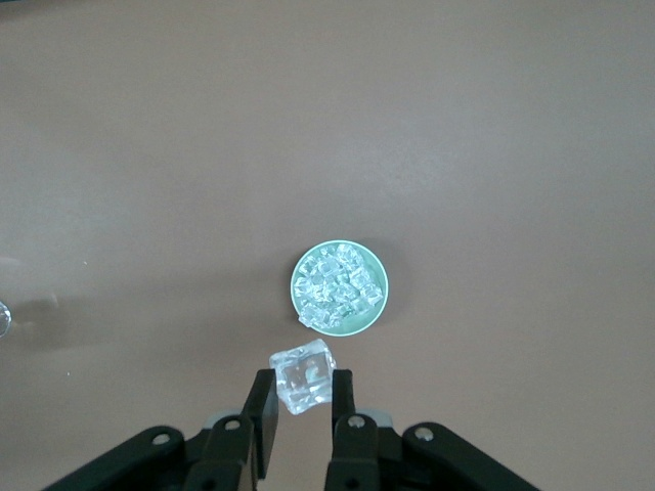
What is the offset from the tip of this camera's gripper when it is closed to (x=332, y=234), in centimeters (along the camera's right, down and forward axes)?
(1.4, -7.8, 42.8)

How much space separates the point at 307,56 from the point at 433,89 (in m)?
0.19

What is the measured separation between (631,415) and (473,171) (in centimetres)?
45.2

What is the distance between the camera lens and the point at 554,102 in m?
0.56

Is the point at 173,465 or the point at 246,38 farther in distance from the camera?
the point at 246,38

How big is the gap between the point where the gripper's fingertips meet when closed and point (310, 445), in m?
0.52

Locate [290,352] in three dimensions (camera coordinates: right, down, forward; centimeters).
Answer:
(-1.7, 4.5, 17.0)

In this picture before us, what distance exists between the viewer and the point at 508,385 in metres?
0.61

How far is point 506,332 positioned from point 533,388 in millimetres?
99

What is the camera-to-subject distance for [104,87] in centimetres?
58.0

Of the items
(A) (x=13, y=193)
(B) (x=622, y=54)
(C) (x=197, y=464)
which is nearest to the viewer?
(C) (x=197, y=464)

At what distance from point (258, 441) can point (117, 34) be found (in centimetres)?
65.0

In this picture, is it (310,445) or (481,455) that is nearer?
(481,455)

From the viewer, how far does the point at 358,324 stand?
557 millimetres

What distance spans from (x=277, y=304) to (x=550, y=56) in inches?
21.03

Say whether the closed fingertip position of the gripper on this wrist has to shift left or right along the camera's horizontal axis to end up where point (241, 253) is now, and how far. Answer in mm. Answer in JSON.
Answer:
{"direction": "left", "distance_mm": 123}

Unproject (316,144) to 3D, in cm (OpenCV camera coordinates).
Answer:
(-1.9, -15.0, 58.0)

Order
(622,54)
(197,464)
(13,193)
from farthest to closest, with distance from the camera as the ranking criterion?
(13,193) > (622,54) > (197,464)

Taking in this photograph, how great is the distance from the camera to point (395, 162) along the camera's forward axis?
57.9cm

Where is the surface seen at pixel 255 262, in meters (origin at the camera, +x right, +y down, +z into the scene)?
(-0.112, 0.023, 0.598)

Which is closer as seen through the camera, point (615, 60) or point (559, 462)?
point (615, 60)

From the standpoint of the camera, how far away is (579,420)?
60.8cm

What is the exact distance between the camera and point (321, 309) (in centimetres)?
56.5

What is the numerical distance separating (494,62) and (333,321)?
436 mm

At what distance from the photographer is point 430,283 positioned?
594 mm

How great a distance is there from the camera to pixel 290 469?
2.059ft

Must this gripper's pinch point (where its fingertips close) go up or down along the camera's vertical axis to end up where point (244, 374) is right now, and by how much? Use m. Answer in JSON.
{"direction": "down", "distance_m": 0.139}
